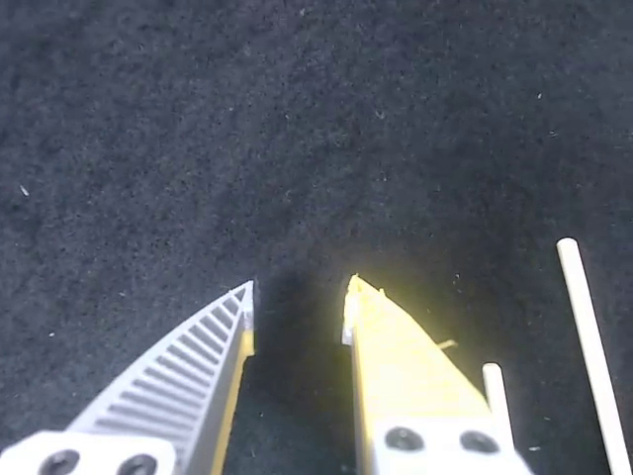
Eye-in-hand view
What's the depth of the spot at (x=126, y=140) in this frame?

5.4 in, roughly.

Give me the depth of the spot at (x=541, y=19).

Depth: 5.9 in.

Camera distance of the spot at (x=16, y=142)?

Its depth is about 5.2 in.

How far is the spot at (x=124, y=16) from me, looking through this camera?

5.3 in or so.

